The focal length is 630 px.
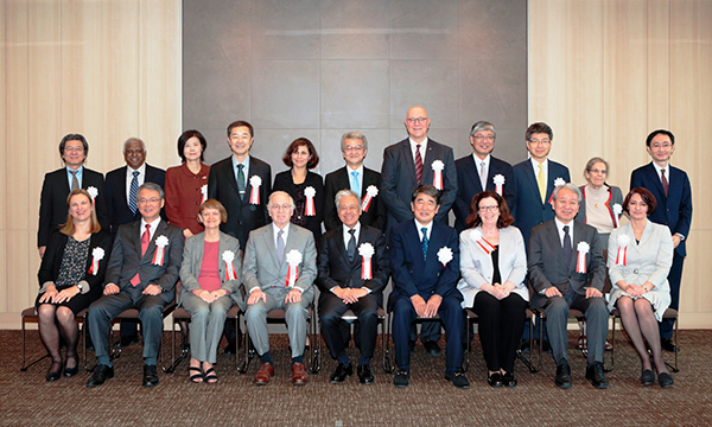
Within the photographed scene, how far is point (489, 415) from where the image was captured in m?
3.58

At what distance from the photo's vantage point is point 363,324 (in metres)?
4.30

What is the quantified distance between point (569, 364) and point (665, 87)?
3.35 m

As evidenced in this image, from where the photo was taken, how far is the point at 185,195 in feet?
17.0

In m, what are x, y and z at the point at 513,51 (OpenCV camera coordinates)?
(1.57, -1.62, 6.25)

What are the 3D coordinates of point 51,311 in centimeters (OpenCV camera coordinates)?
(-215, 69, 441)

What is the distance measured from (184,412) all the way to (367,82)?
12.3ft

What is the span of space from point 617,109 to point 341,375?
13.3 ft

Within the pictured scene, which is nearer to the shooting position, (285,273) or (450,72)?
(285,273)

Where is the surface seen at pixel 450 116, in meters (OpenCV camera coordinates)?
(0.94, -0.97, 6.25)

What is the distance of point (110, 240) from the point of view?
4.77 m

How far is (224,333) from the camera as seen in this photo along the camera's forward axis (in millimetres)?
5199

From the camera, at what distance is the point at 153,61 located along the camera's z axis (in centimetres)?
624

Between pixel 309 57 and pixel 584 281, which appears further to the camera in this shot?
pixel 309 57

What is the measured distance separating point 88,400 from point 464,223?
3.06 meters

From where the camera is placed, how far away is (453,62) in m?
6.24

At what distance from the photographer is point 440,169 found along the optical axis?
5.03m

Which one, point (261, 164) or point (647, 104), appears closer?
point (261, 164)

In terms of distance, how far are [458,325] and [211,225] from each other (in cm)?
193

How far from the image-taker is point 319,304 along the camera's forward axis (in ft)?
14.9

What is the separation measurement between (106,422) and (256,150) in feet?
11.0
